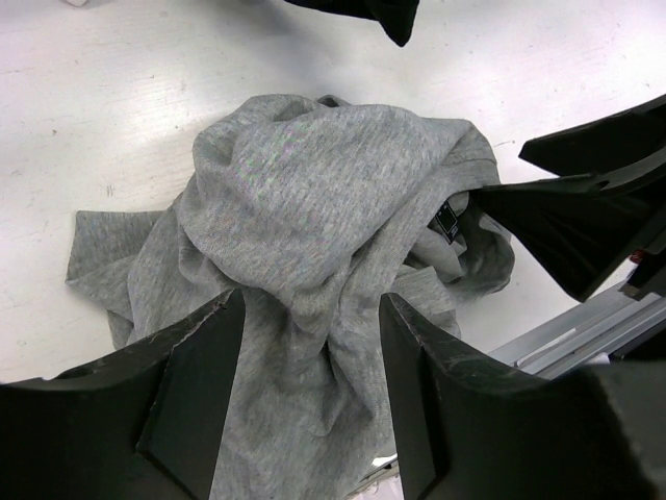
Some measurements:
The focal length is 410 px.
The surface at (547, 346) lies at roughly 13.7 in from the camera.
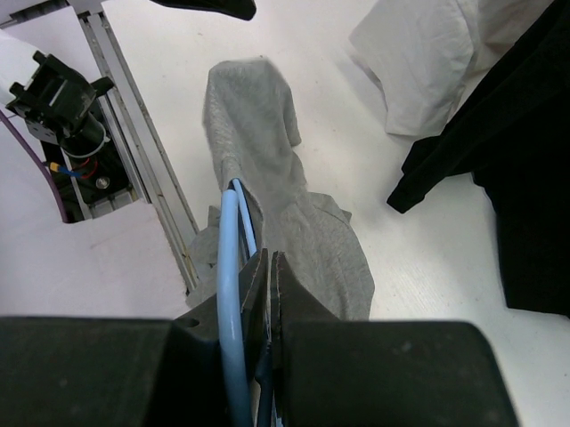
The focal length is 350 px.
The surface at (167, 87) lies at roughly 22.4 in from the camera.
